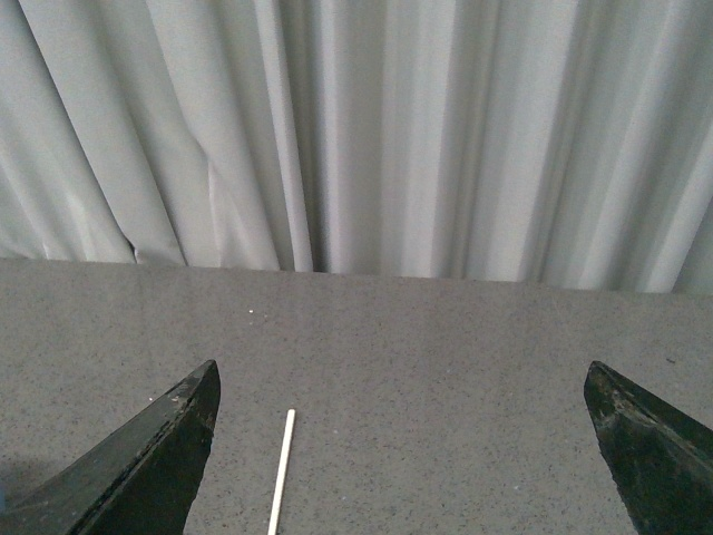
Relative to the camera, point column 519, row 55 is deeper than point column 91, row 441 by 12.0 cm.
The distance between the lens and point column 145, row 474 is 7.0 cm.
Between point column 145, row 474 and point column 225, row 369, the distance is 46.6 cm.
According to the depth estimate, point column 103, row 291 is 65.2 cm from the camera.
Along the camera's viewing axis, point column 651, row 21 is 50.2 cm out.
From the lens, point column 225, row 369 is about 51.3 cm away.
